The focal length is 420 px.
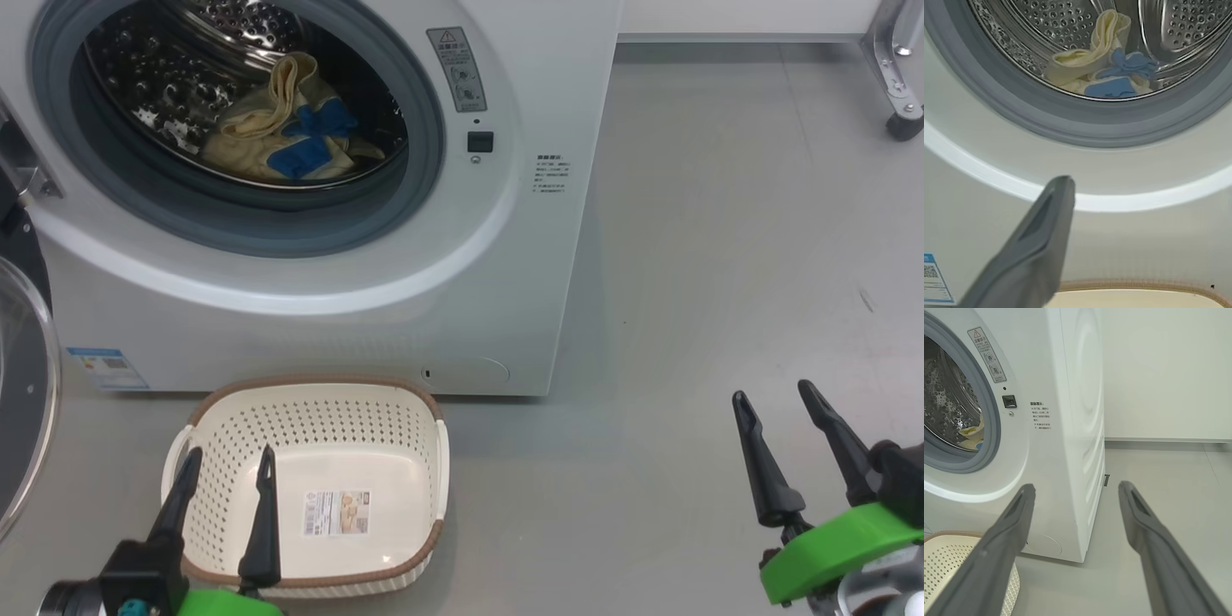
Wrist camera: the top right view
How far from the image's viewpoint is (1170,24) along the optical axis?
2.056ft

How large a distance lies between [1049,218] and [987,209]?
0.430 m

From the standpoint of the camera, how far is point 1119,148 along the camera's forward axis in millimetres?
456

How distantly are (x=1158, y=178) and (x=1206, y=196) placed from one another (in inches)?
2.28

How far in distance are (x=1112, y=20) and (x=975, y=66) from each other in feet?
0.739

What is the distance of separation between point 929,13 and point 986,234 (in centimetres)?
27.2

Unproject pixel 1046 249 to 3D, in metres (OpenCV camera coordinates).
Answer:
(-0.006, 0.020, 0.089)

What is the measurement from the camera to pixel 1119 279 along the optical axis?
0.506 meters

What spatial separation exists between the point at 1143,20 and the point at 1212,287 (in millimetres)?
408

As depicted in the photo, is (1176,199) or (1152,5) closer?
(1176,199)

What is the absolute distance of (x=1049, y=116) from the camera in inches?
17.57

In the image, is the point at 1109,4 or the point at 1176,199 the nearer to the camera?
the point at 1176,199

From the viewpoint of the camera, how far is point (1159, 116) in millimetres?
421

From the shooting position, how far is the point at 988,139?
1.554 feet

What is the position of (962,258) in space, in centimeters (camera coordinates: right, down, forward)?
(-14.6, 13.5, 57.7)

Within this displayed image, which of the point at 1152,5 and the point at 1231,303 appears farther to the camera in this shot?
the point at 1152,5

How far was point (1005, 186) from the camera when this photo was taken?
1.614ft

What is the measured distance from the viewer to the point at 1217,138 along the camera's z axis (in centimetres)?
42.2

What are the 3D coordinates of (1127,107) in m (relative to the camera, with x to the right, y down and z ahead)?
(0.055, -0.051, 0.452)

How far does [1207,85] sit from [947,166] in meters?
0.292

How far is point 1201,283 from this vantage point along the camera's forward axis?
21.22 inches
